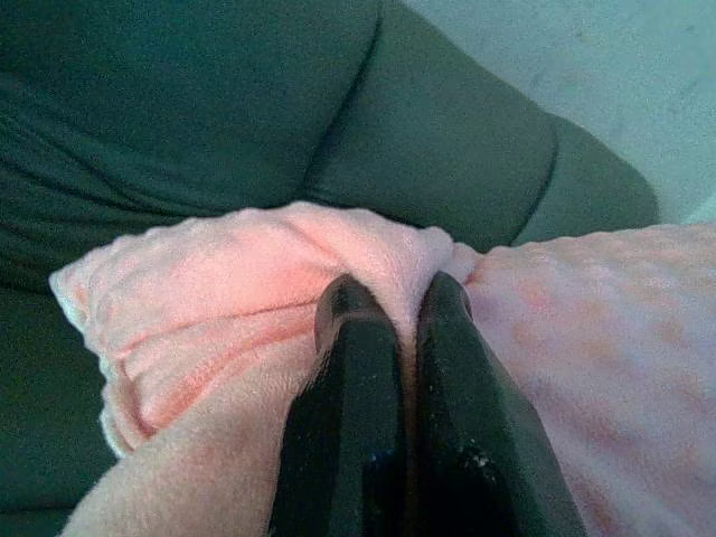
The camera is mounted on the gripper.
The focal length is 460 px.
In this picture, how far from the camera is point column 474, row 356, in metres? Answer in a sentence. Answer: Seen from the camera, point column 474, row 356 lies at a depth of 0.07 m.
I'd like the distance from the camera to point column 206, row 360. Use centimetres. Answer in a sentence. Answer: From the viewpoint of this photo, point column 206, row 360 is 11 cm away.
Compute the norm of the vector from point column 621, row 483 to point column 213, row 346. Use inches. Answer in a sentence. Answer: The distance from point column 621, row 483 to point column 213, row 346 is 3 in.
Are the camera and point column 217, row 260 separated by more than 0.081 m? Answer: Yes.
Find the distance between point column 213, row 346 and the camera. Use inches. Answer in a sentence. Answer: The camera sees point column 213, row 346 at a depth of 4 in.
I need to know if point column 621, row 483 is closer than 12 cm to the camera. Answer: Yes.
